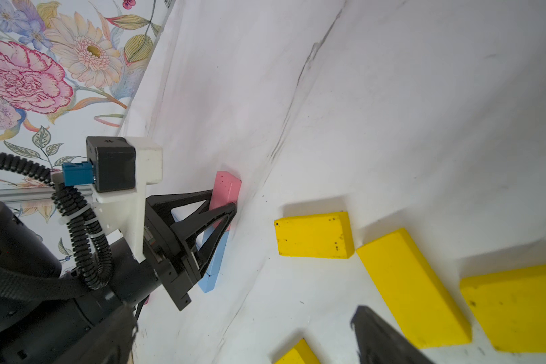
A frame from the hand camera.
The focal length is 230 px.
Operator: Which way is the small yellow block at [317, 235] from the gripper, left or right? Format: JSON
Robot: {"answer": "right"}
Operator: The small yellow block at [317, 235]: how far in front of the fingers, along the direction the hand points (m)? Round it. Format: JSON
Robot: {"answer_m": 0.08}
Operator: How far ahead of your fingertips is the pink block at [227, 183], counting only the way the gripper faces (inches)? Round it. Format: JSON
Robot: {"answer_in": 6}
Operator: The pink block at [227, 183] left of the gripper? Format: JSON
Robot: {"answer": true}
